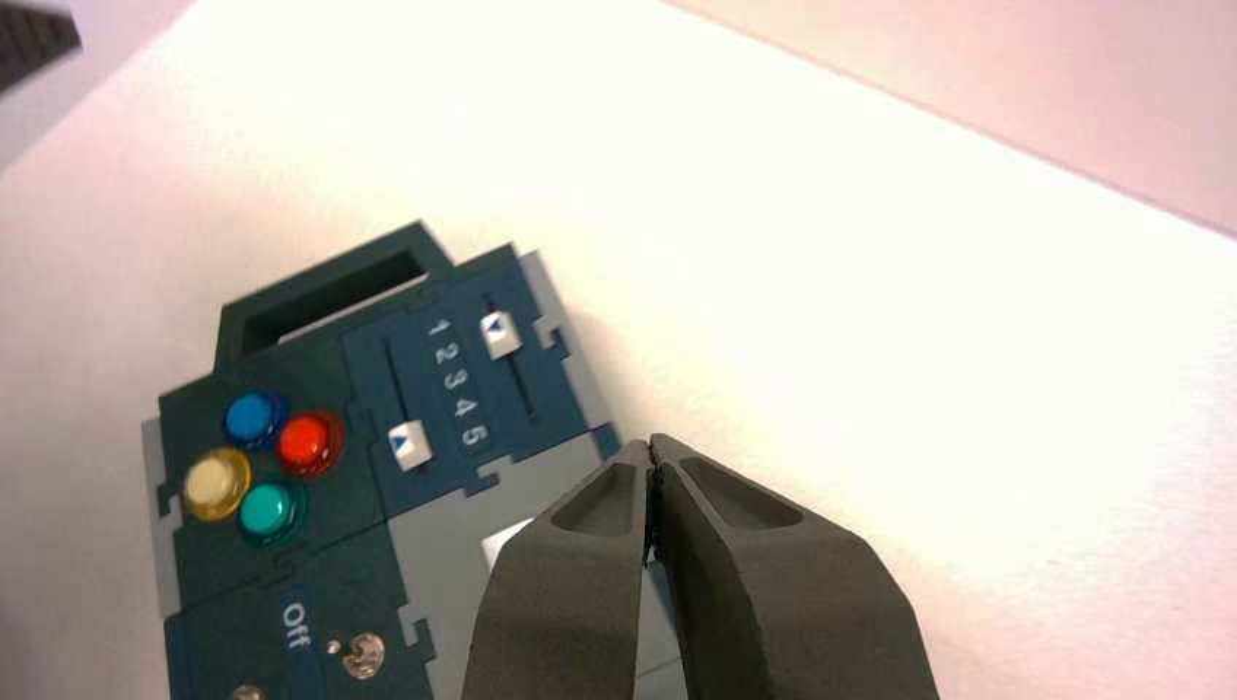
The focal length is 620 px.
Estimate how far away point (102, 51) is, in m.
0.542
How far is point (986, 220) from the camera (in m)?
0.379
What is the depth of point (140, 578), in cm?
37.0
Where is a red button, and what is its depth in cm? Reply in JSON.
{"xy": [308, 441], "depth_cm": 28.4}
